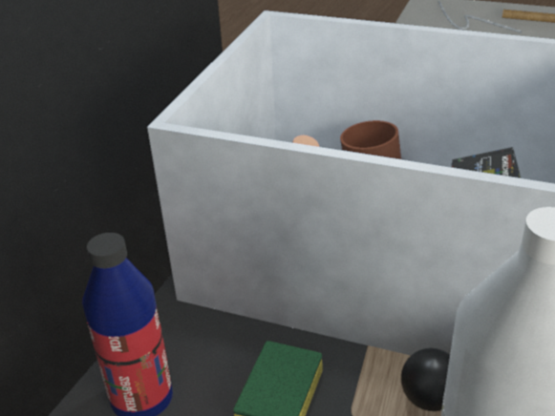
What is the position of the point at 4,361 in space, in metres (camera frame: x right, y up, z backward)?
(-0.309, -0.173, -0.814)

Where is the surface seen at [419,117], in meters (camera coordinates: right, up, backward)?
(0.176, 0.112, -0.890)

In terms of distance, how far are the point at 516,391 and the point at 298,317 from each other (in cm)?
36.1

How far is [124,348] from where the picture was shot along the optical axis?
61.1 cm

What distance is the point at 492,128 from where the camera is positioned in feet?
2.833

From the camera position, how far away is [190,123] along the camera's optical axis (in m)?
0.727

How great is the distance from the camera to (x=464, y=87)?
33.31 inches

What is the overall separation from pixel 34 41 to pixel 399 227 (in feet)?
1.381

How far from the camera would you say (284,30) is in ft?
2.908

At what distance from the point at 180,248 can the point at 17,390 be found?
285mm

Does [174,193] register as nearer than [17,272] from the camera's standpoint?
Yes

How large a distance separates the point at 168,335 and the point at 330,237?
21.5 cm

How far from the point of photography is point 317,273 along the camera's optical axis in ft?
2.295

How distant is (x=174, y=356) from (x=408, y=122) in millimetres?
408

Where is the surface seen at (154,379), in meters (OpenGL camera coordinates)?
(-0.111, -0.154, -0.648)

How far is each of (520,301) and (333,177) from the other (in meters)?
0.260

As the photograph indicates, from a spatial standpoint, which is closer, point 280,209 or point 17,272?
point 280,209

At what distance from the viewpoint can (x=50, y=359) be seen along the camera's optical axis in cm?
89.0

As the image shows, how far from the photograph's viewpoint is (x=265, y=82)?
0.907m

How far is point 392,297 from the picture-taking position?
26.89 inches
